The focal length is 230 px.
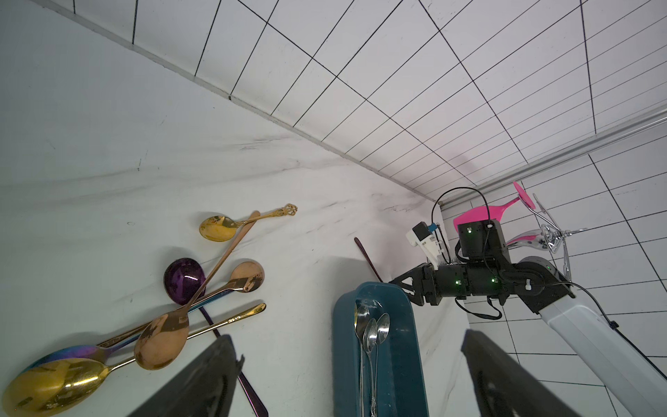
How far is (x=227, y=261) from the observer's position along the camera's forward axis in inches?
12.37

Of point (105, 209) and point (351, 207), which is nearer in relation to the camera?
point (105, 209)

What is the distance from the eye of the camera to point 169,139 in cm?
31.1

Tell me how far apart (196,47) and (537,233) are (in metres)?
0.732

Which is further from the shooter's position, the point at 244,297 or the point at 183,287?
the point at 244,297

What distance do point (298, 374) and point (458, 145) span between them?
0.589 metres

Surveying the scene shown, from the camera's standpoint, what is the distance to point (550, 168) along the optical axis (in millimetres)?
691

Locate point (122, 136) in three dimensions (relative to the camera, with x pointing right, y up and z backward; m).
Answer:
(-0.264, 0.081, -0.277)

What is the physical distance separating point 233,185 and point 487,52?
462mm

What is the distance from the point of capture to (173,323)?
24.2cm

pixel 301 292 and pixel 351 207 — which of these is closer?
pixel 301 292

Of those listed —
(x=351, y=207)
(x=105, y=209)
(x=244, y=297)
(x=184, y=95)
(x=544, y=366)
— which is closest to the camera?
(x=105, y=209)

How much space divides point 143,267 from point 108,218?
5.9 centimetres

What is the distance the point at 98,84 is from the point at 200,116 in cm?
10.5

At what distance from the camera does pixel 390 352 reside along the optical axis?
1.494 feet

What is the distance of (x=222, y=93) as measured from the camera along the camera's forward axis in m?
0.392

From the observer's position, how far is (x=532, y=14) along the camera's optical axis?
0.347 metres

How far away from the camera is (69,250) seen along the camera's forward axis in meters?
0.220

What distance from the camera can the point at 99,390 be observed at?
207mm

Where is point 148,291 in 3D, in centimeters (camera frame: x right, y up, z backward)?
(-21.0, -8.2, -24.9)

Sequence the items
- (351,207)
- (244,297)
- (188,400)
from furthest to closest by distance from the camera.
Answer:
(351,207) > (244,297) > (188,400)

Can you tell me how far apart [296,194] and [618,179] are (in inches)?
31.36

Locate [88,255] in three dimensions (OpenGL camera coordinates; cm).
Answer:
(-25.1, -4.2, -22.7)
